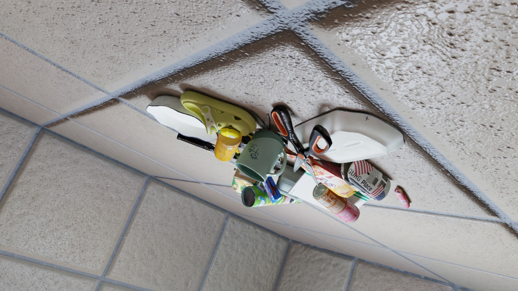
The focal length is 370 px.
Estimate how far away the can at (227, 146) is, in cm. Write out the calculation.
Endpoints: (232, 128), (223, 161)
True size ≈ 9.0 cm
Apparent size = √((232 - 223)² + (161 - 128)²) = 34 px
Distance = focal length × true size / apparent size = 370 × 9.0 / 34 = 97.9 cm
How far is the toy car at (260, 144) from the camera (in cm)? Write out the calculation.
Endpoints: (236, 162), (284, 144)
True size ≈ 13.9 cm
Apparent size = √((284 - 236)² + (162 - 144)²) = 51 px
Distance = focal length × true size / apparent size = 370 × 13.9 / 51 = 100.8 cm
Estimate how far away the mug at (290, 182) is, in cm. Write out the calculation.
Endpoints: (288, 164), (288, 197)
True size ≈ 10.1 cm
Apparent size = 197 - 164 = 33 px
Distance = focal length × true size / apparent size = 370 × 10.1 / 33 = 113.2 cm
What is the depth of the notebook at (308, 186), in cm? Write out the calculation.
Endpoints: (295, 183), (360, 207)
True size ≈ 19.8 cm
Apparent size = √((360 - 295)² + (207 - 183)²) = 69 px
Distance = focal length × true size / apparent size = 370 × 19.8 / 69 = 106.2 cm
